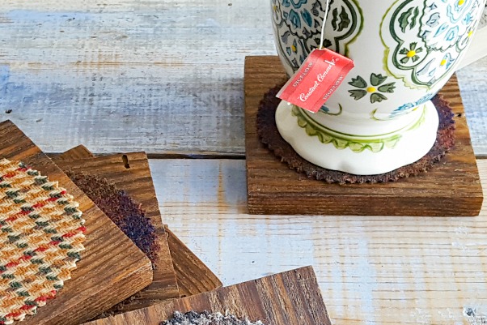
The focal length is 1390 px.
[request] Estimate, in the real 3D scene, the distance from the spot at (375,144) to the spot at (363,250).
[reply] 4.0 centimeters
[request] From the spot at (36,280), how far is the red tea bag tag located at (316,79)?
[reply] About 12.5 centimeters, straight-line.
[request] The red tea bag tag is how far from the camera?
[reply] Approximately 49.1 centimeters.
[request] Estimate depth: the spot at (402,44).
[reply] The depth is 47.7 centimeters.
[request] Tell me how far into the scene the spot at (36,280) sits, measured from the camera.
[reply] It's 44.8 centimeters away.
